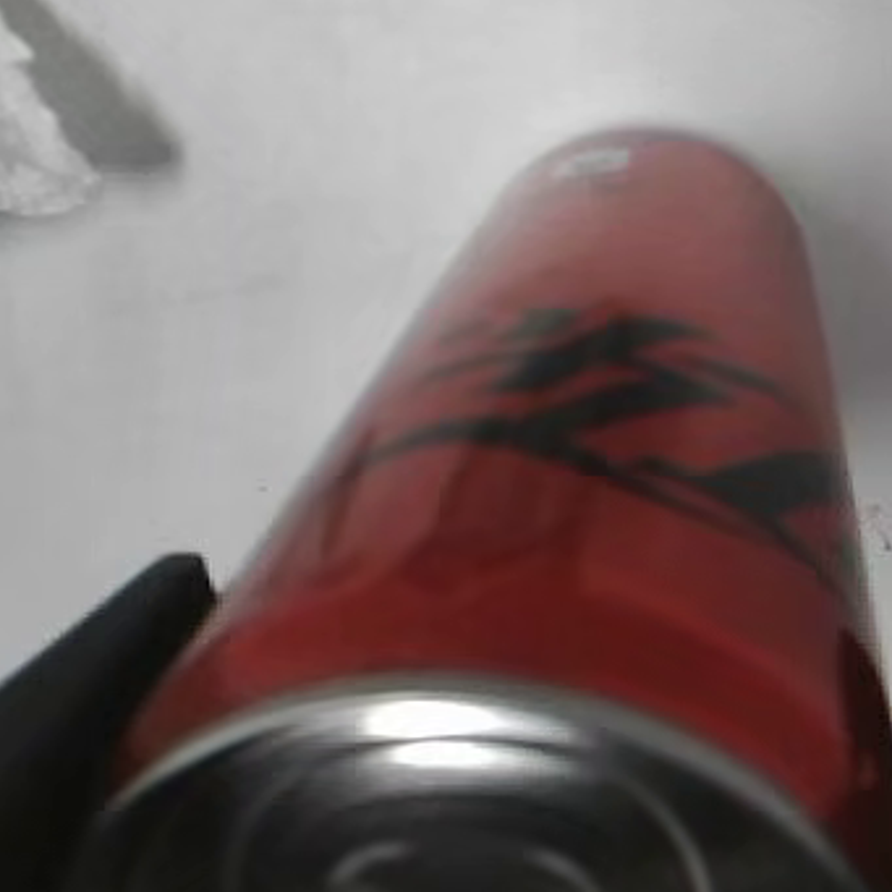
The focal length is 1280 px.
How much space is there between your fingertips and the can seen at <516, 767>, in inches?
About 1.7 inches
